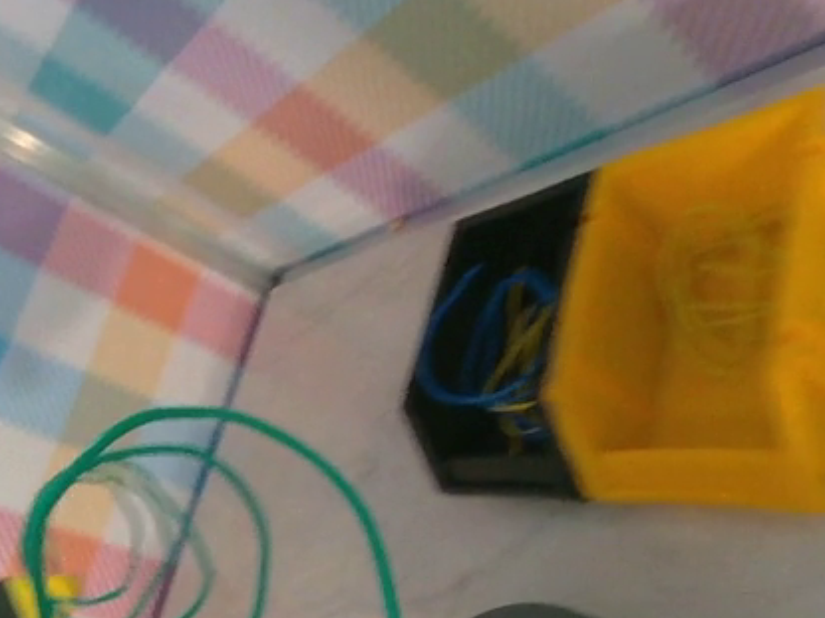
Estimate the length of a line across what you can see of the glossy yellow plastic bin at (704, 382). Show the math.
Physical size: about 18.3 cm
Edge pixels: (690, 501), (747, 115)
Apparent size = sqrt((747 - 690)^2 + (501 - 115)^2) = 390 px
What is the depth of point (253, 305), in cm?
102.6
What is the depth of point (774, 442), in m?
0.376
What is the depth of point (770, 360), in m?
0.310
